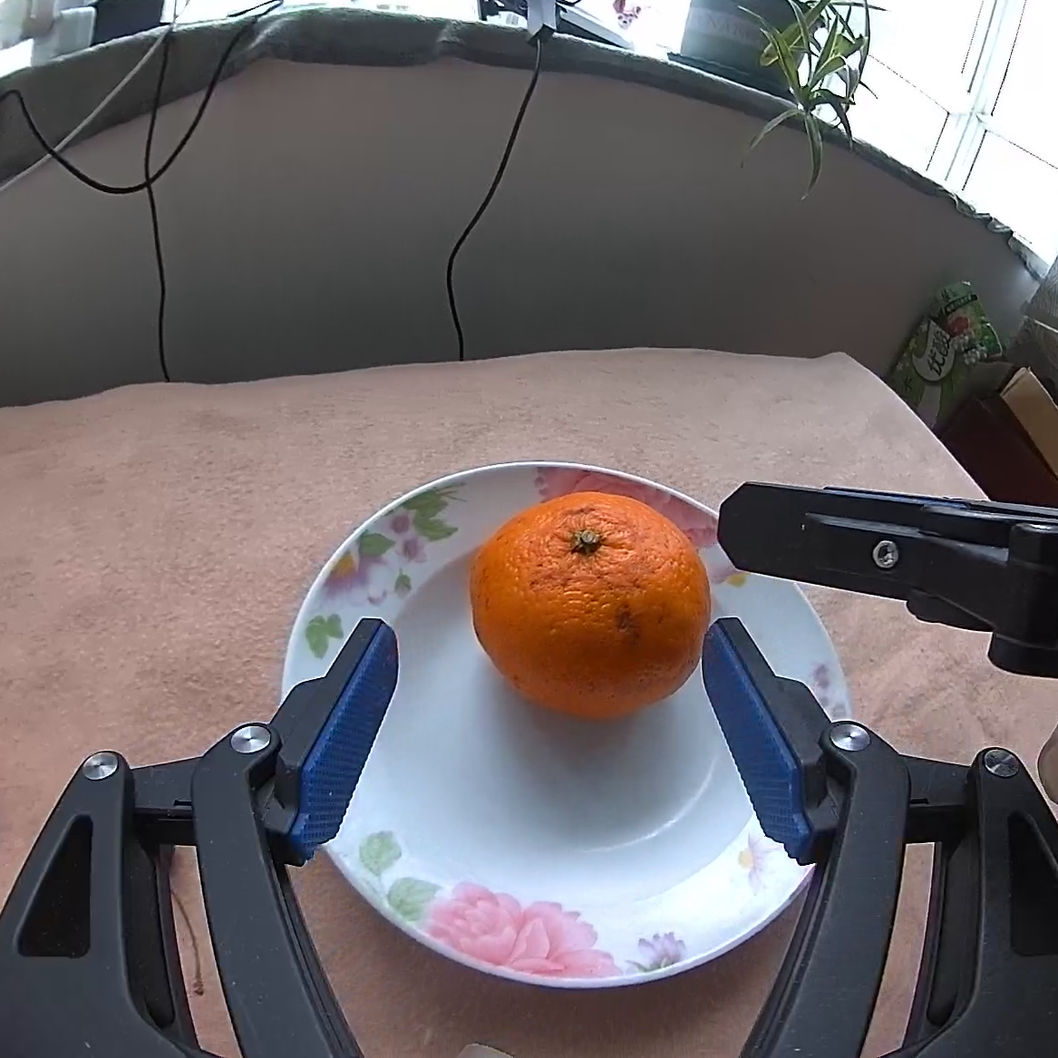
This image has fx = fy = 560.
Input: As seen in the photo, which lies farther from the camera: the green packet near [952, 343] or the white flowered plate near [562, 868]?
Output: green packet
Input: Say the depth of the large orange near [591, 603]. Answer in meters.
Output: 0.141
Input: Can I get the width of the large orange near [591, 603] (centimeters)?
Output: 6.8
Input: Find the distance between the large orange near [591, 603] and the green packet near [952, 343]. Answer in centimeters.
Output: 78.6
